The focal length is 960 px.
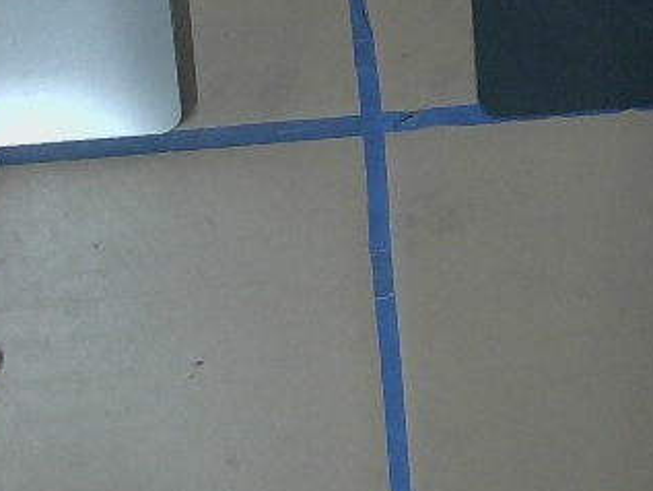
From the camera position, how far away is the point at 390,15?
44.3cm

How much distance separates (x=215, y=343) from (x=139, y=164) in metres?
0.095

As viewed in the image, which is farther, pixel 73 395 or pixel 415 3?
pixel 73 395

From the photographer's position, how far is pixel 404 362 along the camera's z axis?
0.475 m

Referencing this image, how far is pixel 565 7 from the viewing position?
439 millimetres

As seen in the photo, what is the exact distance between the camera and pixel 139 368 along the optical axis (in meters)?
0.481

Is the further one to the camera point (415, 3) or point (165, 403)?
point (165, 403)

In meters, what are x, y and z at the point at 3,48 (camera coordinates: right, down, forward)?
(-0.149, -0.091, 0.445)

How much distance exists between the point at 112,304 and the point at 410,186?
156 mm

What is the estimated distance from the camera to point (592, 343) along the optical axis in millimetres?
470

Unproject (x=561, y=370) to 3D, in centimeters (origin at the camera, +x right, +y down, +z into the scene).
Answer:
(11.6, 6.2, 47.3)

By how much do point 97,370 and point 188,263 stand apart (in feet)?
0.232

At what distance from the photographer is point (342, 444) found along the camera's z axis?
484 millimetres

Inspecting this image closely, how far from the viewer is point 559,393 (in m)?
0.475

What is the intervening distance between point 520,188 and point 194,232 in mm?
158

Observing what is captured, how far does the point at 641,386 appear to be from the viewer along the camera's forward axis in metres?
0.473

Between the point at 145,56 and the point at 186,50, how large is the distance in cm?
1.9

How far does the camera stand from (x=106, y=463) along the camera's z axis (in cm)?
49.0

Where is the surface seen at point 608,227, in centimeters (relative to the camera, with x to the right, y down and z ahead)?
(13.7, -0.8, 45.9)

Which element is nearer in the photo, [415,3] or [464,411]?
[415,3]

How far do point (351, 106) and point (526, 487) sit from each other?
21.0 cm
